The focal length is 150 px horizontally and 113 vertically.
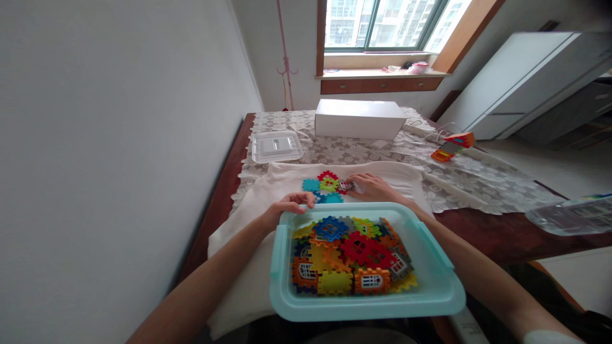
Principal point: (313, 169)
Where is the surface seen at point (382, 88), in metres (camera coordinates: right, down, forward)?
(0.848, -1.316, 1.857)

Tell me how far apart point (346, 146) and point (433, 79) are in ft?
7.218

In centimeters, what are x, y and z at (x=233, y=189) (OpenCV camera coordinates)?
(-24.4, 8.0, 45.9)

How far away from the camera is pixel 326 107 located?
631 millimetres

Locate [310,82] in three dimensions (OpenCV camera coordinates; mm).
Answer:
(-35, -1171, 1533)

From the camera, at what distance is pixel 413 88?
1.933m

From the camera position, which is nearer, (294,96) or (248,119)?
(248,119)

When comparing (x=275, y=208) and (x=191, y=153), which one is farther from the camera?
(x=191, y=153)

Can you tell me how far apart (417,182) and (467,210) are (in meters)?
0.146

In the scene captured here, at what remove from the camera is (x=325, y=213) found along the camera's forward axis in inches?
11.95

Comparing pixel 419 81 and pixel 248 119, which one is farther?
pixel 419 81

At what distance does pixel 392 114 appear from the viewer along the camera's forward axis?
1.934ft

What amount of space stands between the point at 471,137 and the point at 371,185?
1.338 feet

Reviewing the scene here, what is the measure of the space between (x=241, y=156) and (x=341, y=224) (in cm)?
48.1

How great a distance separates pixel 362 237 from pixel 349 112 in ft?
1.835

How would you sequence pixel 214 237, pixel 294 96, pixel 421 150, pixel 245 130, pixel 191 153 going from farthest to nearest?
1. pixel 294 96
2. pixel 245 130
3. pixel 421 150
4. pixel 191 153
5. pixel 214 237

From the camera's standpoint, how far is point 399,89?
1923mm

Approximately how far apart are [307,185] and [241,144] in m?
0.393

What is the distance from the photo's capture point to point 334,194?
1.429 ft

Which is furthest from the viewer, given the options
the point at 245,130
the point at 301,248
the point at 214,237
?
the point at 245,130

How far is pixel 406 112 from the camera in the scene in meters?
0.912

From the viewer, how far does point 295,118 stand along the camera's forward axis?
2.678ft

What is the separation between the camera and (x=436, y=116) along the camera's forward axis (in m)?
2.392
